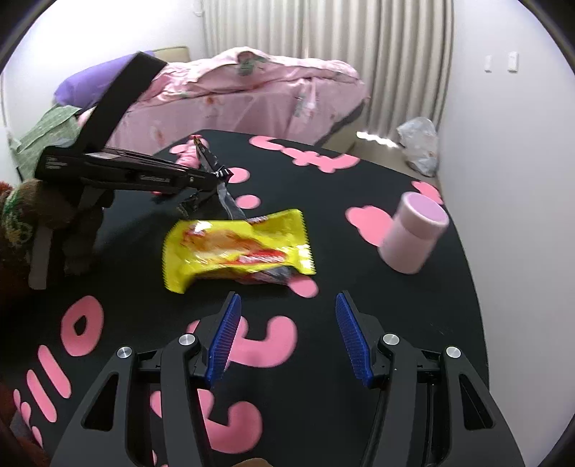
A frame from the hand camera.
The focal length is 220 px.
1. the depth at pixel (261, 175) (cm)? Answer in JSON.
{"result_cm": 30.2}
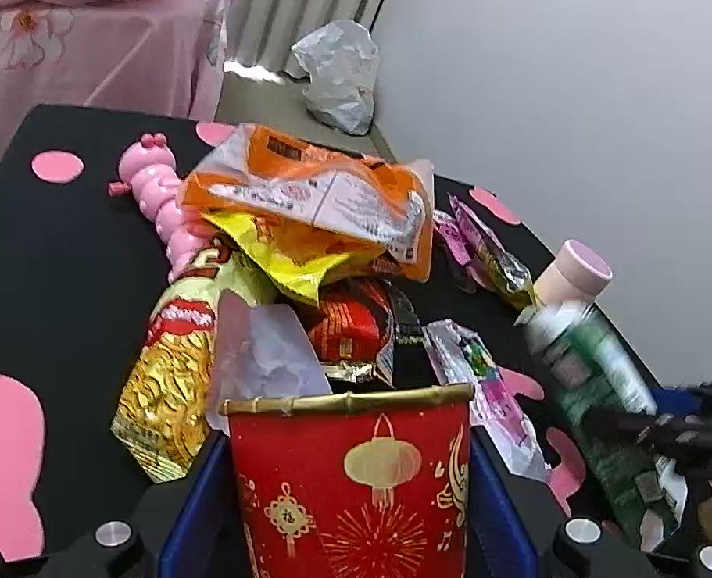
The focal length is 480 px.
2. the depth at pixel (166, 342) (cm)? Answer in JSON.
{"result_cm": 16.6}
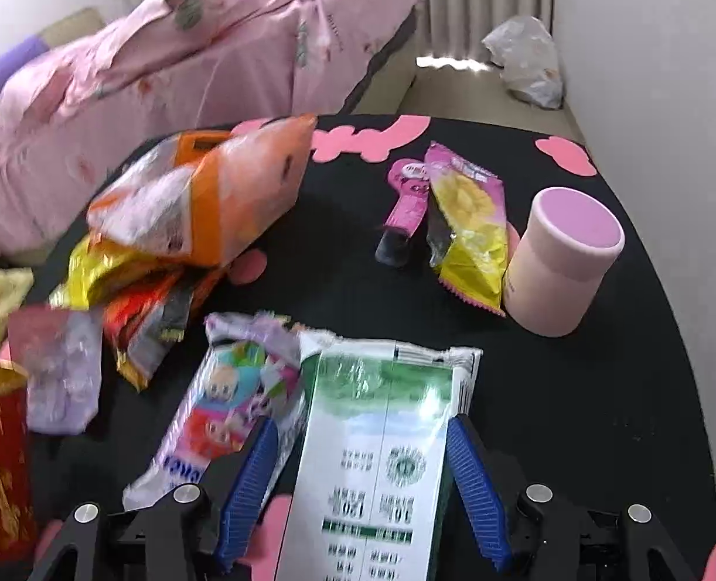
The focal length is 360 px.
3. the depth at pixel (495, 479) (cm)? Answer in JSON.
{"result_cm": 7.6}
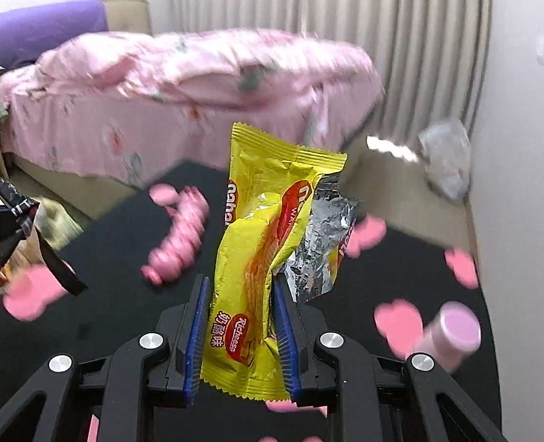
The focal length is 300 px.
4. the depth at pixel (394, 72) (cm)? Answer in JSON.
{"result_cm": 184.9}
